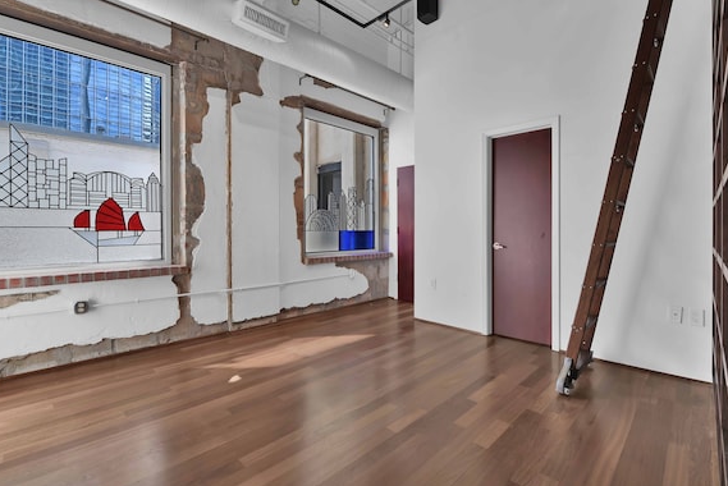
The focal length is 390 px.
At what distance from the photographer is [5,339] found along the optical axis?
284cm

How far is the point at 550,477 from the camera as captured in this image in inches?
69.0

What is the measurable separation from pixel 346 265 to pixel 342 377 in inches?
104

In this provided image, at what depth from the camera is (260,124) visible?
434 centimetres

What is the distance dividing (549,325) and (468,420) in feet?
6.00

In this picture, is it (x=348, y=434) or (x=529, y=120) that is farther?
(x=529, y=120)

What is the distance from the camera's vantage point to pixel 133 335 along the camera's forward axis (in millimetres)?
3489

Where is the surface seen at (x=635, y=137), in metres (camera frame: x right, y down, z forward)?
(1.87, -0.73, 2.71)

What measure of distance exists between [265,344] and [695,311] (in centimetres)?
349

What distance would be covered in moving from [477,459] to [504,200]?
8.85 feet

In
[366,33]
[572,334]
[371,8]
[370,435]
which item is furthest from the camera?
[366,33]

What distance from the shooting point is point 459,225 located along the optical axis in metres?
4.24

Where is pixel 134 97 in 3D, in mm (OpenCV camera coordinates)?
(-2189, -1386, 3624)

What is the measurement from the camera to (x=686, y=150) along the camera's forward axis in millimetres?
2875

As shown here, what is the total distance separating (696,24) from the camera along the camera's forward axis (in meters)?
2.82

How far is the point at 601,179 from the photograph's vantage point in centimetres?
328

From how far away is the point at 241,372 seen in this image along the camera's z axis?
2.98 meters

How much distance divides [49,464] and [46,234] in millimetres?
2065

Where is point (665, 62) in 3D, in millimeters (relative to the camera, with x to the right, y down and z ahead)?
(2257, -1355, 2944)

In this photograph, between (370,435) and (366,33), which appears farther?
(366,33)

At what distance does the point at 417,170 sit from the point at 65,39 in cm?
357

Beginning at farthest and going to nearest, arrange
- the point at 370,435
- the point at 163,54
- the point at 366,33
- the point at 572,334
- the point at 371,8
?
the point at 366,33 → the point at 371,8 → the point at 163,54 → the point at 572,334 → the point at 370,435

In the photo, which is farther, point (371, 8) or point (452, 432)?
point (371, 8)
